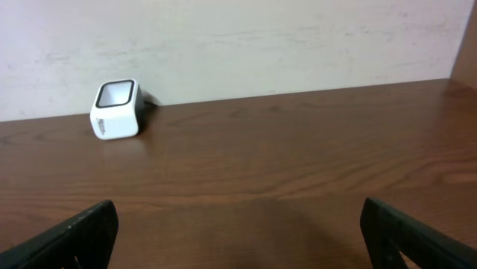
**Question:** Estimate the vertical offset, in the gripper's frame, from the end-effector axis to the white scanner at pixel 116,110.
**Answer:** down by 79 mm

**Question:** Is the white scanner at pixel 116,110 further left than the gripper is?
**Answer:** yes

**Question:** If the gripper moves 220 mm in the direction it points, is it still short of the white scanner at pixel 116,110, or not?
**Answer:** yes

